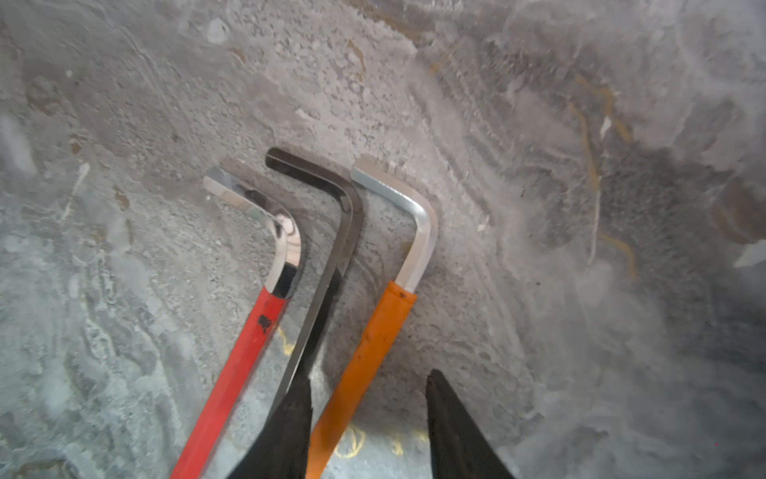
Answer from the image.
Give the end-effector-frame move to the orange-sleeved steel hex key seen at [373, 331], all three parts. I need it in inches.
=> Right by 0.2 inches; up by 0.6 inches; forward by 0.4 inches
